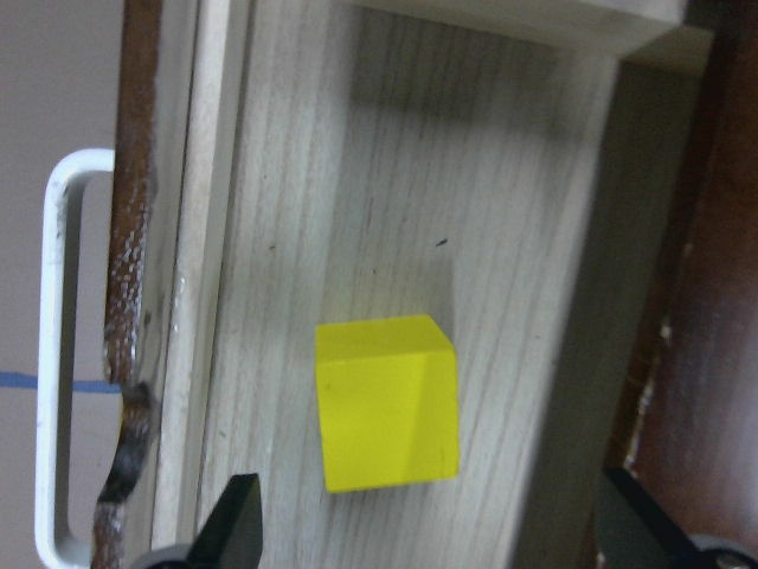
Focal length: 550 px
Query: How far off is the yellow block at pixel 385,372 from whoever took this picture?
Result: Around 7.5 in.
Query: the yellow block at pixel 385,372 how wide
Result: Around 1.9 in.
